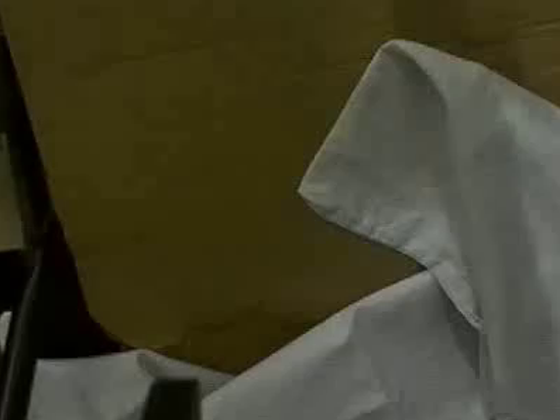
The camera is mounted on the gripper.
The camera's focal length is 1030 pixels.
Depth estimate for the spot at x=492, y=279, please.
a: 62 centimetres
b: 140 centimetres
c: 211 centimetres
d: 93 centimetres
a
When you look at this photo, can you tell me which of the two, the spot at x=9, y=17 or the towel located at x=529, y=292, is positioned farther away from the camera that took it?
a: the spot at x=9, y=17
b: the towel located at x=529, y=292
b
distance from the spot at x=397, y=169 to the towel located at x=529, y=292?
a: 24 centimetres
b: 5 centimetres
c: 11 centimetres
c
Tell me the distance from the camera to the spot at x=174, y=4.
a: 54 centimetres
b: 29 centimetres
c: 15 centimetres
a
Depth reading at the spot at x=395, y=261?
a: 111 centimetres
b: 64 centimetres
b
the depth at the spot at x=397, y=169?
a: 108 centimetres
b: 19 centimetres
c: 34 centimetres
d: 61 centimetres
d
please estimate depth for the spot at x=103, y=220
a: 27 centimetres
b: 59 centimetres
b
